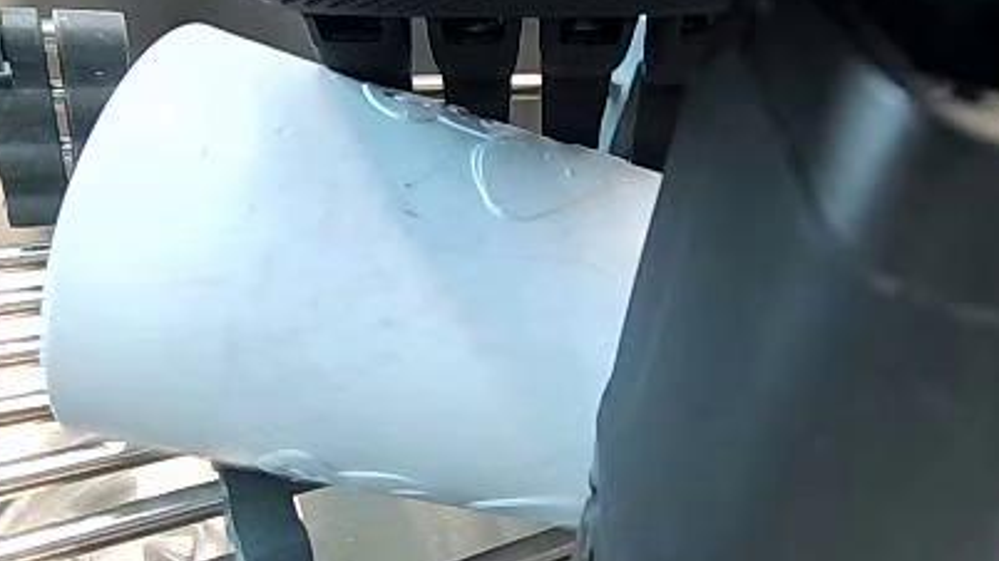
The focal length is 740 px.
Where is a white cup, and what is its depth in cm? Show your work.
Location: (331, 309)
Endpoints: (290, 478), (384, 92)
Apparent size = √((384 - 290)² + (478 - 92)²) = 397 px
Actual size ≈ 5.1 cm
Distance from the camera = focal length × actual size / apparent size = 740 × 5.1 / 397 = 9.5 cm
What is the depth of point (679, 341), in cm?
6.5
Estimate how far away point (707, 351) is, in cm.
6.2
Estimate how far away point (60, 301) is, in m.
0.086
